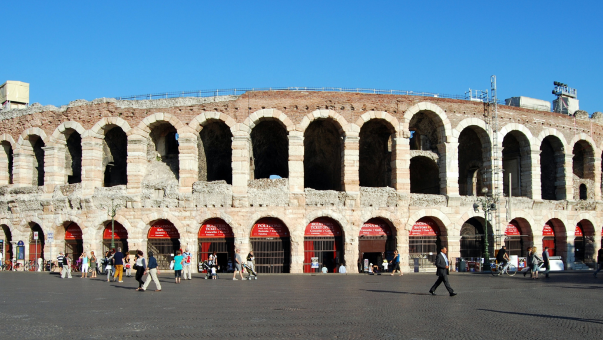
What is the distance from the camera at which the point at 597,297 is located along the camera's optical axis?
45.7ft

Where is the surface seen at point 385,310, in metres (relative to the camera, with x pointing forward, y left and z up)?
(11.13, -1.79, -2.99)

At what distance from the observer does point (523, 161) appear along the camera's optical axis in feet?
100

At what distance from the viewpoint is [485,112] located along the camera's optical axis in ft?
96.0

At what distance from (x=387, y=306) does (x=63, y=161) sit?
23192 mm

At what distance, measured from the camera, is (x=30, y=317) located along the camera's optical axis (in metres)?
10.4

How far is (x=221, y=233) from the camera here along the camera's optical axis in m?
26.8

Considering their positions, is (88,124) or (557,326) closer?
(557,326)

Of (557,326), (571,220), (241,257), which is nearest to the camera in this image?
(557,326)

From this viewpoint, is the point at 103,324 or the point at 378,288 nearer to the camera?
the point at 103,324

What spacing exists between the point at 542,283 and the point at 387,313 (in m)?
10.4

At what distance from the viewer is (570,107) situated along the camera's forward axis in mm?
36656

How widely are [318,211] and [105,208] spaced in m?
11.1

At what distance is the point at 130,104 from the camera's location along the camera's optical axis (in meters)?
27.8

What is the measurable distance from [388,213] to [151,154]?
12.9m

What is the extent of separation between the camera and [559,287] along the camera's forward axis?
1670 centimetres

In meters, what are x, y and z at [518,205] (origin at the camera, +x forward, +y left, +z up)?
(29.38, -12.22, -1.99)

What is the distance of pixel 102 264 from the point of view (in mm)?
24719

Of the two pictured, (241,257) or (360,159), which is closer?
(241,257)

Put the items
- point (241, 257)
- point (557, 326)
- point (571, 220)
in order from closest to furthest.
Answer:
1. point (557, 326)
2. point (241, 257)
3. point (571, 220)

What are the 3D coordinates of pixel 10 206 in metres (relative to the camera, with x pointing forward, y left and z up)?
(29.06, 16.19, -2.03)

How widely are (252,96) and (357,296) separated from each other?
50.5 ft

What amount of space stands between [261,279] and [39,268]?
1407cm
